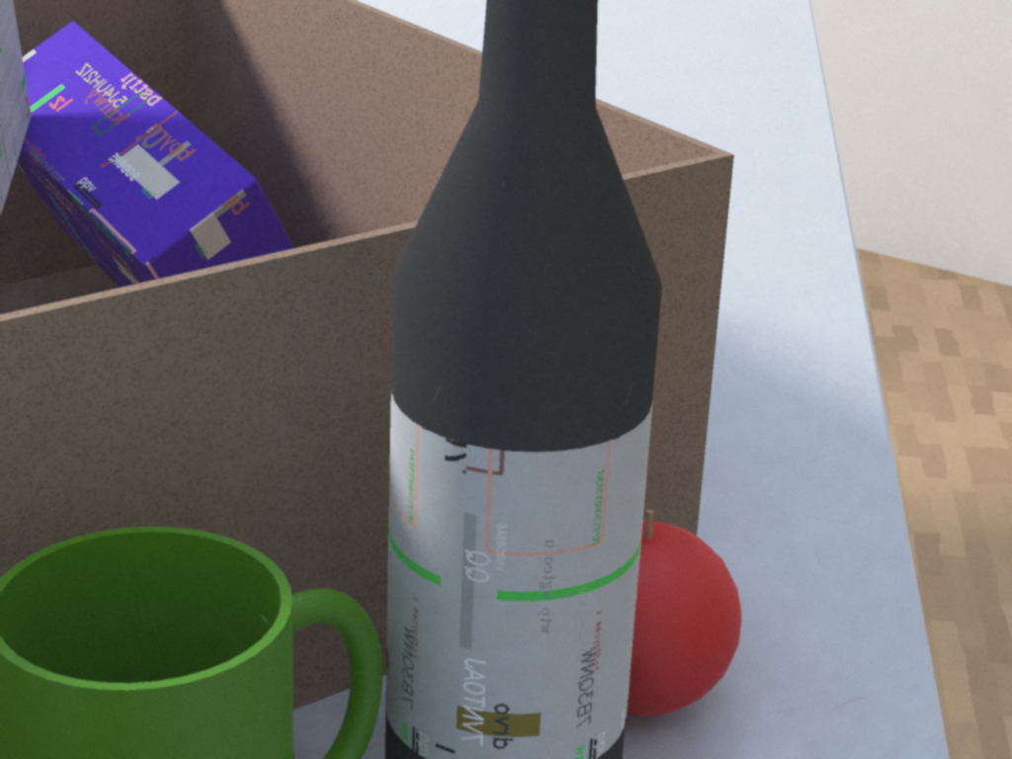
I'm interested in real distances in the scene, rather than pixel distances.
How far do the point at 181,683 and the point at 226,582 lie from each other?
0.071 metres

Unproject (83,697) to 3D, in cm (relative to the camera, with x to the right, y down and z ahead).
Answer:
(-10.6, 8.0, 48.4)

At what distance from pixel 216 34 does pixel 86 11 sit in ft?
0.216

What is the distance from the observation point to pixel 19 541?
22.50 inches

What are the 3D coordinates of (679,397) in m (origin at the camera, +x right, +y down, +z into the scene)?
(0.066, 0.007, 0.732)

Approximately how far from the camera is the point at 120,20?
3.183 ft

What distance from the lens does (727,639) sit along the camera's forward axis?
2.138 feet

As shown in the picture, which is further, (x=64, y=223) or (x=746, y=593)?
(x=64, y=223)

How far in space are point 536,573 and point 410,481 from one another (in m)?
0.044

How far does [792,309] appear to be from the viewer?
1007mm

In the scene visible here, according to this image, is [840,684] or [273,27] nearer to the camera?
[840,684]

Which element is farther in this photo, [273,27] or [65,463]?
[273,27]

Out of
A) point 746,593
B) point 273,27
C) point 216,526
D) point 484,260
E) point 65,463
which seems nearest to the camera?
point 484,260

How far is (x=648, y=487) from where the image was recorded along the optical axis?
0.740 meters

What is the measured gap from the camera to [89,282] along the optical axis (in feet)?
3.257

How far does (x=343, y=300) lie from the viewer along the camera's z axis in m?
0.614

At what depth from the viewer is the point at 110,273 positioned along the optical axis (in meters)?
0.915

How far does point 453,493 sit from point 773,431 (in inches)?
14.48

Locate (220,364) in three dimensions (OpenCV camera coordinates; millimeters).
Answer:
(-88, -5, 593)

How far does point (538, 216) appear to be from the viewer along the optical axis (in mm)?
509

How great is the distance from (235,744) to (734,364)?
19.15 inches

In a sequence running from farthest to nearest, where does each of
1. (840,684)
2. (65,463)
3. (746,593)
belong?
(746,593), (840,684), (65,463)

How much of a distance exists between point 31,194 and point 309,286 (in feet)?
1.374
